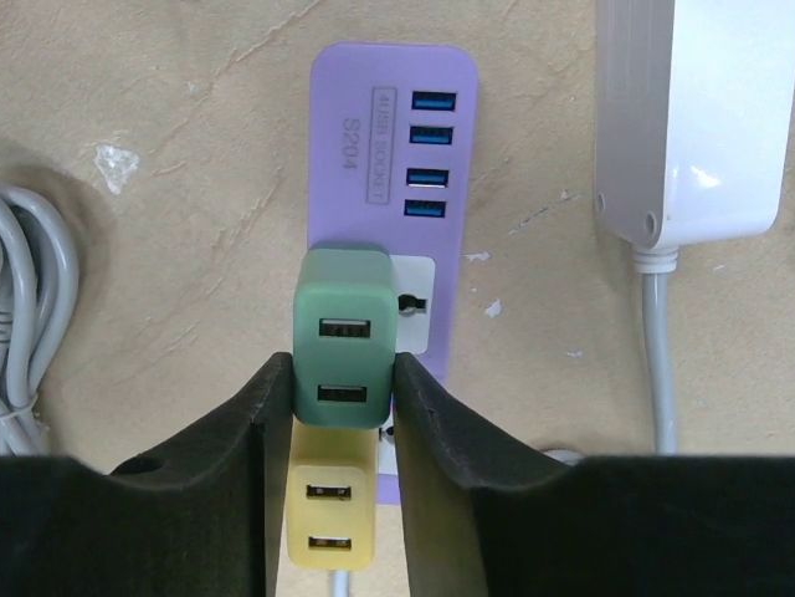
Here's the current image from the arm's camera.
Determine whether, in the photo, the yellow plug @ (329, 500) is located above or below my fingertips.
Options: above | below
below
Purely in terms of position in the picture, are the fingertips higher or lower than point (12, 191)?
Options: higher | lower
lower
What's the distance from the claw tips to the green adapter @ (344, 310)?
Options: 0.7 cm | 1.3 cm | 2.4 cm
2.4 cm
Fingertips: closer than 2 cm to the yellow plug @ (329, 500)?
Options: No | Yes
No
